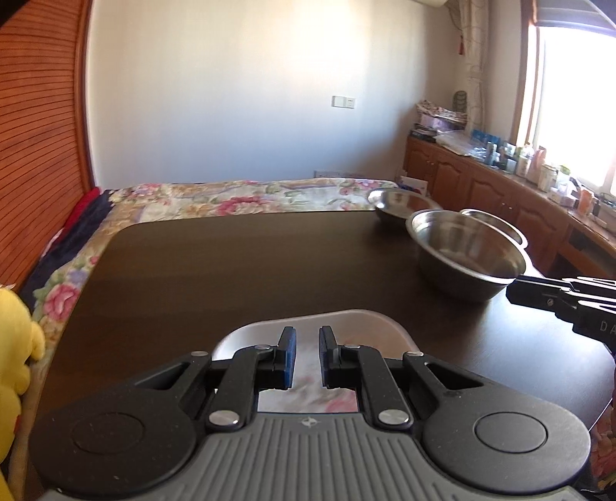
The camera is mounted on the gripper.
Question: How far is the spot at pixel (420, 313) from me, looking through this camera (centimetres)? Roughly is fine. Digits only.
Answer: 29

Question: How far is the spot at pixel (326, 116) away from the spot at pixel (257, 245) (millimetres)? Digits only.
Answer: 1910

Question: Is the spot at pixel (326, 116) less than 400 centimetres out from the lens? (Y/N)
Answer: Y

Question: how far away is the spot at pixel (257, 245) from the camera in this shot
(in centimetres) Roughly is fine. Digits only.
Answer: 37

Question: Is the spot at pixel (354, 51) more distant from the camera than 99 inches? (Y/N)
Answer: N

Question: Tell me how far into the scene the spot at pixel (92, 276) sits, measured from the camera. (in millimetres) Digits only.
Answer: 289

